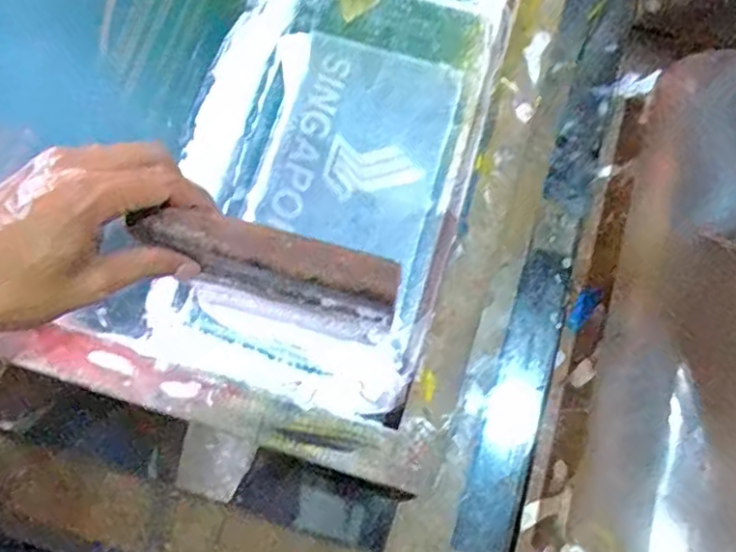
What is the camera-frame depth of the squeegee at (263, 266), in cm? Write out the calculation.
Opposite edges: (126, 224), (396, 298)
Real span across the view ≈ 16.4 cm
Span in pixels = √((396 - 126)² + (298 - 224)²) = 280 px
Focal length ≈ 650 px
Depth = focal length · real span / span in pixels = 650 · 16.4 / 280 = 38.1 cm
